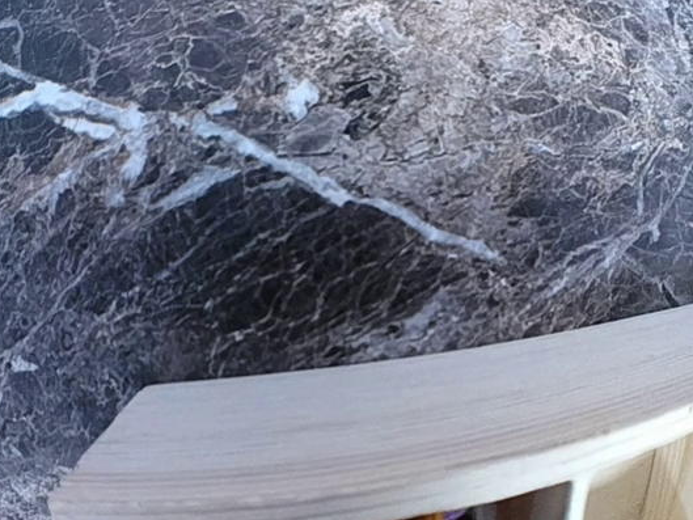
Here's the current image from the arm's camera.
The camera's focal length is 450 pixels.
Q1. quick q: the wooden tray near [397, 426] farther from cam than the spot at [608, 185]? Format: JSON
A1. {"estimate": false}

